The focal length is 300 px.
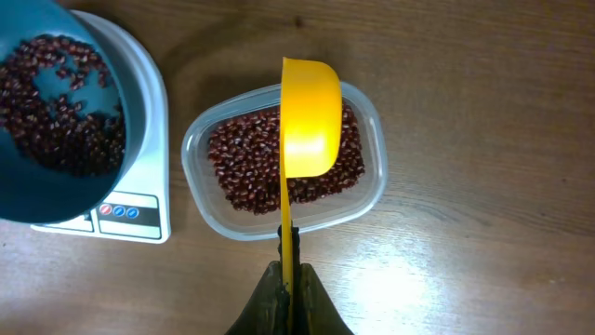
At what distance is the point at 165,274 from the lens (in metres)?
0.358

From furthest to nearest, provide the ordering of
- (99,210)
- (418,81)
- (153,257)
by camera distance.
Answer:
(153,257), (99,210), (418,81)

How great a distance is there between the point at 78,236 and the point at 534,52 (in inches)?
20.31

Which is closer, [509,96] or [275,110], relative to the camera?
[275,110]

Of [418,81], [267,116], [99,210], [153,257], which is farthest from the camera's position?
[153,257]

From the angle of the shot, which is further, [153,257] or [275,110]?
[153,257]

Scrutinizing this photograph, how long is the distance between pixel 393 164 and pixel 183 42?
0.240m

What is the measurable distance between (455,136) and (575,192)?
15.2 centimetres

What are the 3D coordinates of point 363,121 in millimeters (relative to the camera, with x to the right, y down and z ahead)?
(58, -39, 257)

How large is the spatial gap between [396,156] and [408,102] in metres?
0.056

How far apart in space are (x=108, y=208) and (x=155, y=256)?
0.257 feet

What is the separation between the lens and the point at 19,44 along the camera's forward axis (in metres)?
0.246

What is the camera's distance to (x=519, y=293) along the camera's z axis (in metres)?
0.360

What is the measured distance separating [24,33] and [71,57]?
0.120 feet

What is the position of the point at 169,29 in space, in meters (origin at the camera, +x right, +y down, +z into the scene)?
(-0.117, -0.129, 0.280)

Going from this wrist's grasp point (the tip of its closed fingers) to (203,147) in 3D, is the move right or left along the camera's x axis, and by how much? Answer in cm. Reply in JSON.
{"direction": "left", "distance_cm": 7.7}

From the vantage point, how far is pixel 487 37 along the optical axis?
0.280m

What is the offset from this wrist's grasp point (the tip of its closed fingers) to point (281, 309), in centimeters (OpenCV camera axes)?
(-0.3, -0.3, -2.7)

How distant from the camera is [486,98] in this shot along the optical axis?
296 mm

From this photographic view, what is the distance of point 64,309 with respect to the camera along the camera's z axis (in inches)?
14.72

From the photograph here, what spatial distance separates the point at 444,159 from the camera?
314mm

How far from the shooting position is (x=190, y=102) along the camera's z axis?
0.981 ft

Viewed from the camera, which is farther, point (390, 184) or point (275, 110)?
point (390, 184)

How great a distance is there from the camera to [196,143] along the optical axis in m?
0.243

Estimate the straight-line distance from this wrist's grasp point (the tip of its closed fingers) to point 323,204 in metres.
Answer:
0.186

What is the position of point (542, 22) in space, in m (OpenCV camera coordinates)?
(0.229, -0.133, 0.276)

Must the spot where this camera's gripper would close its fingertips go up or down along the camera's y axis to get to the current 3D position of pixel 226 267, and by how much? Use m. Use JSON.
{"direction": "down", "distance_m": 0.083}
